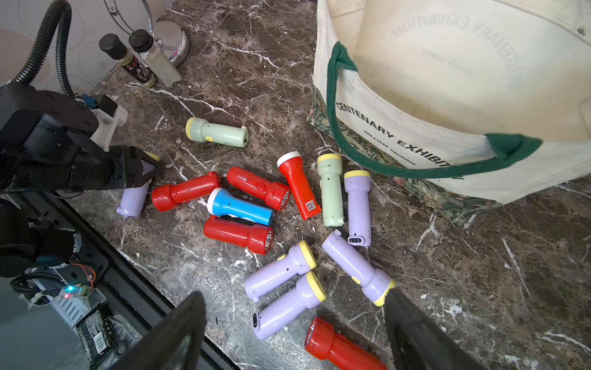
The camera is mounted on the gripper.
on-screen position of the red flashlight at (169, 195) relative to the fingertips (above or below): above
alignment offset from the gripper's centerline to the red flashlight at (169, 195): 9 inches left, then 4 inches down
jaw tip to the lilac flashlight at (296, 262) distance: 10 inches
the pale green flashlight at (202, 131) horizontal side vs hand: left
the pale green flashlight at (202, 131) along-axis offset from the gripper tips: 14 inches
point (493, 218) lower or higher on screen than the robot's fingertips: higher
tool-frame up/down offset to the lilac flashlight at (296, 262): 7 inches down
